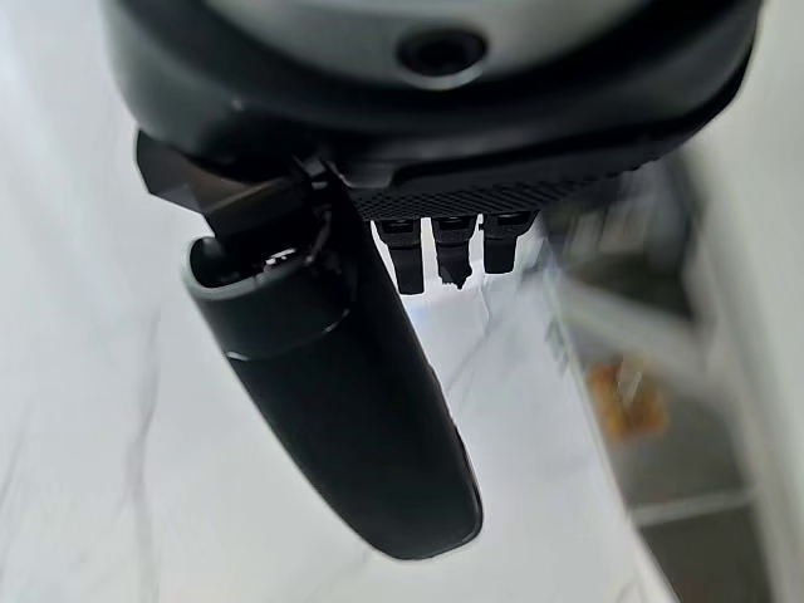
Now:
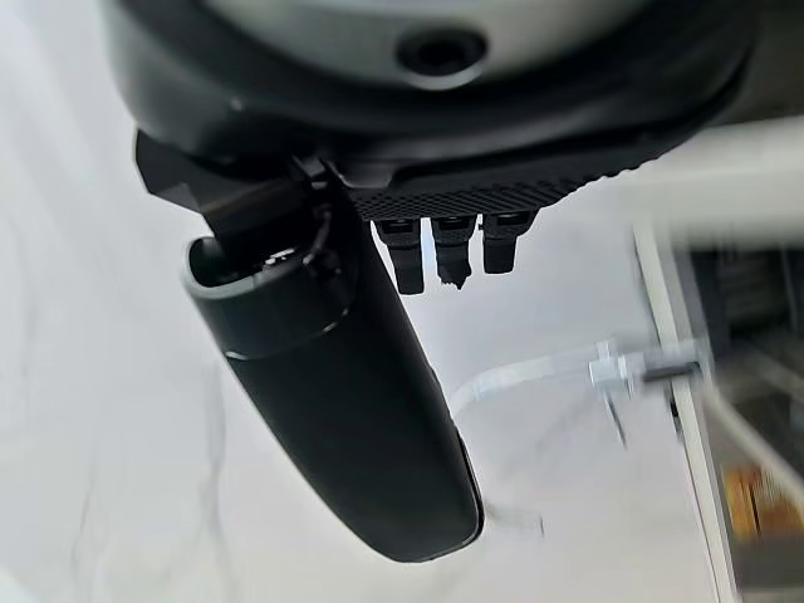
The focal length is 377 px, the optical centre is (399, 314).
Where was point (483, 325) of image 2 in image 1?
hidden
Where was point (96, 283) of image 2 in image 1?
[58, 247]
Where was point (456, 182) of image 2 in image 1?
on the gripper
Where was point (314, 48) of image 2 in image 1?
on the gripper
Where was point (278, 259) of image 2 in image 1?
on the gripper
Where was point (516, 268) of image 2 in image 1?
hidden
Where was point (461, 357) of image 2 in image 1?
hidden
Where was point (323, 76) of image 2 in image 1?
on the gripper
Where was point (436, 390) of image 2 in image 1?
on the gripper
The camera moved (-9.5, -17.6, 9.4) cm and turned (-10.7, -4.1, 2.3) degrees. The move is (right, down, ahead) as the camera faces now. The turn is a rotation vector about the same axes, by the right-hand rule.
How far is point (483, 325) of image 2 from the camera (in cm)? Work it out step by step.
Same point in image 1: hidden, so can't triangulate
Estimated depth: about 51.2 cm
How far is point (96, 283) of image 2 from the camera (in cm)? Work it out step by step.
Same point in image 1: (58, 247)
Lens distortion: small
Corrected for the turn = (58, 247) rotated by (10.7, 4.1, -2.3) degrees = (86, 191)
Parallax in y = 191 - 283 = -92 px
Pixels from centre = 191 - 314 = -123 px
Depth = (focal length * move down - pixels from centre * move ahead) / parallax = (377 * (-17.6) - (-123) * 9.4) / (-92) = (-6635.2 - (-1156.2)) / (-92) = -5479 / (-92) = 59.6 cm
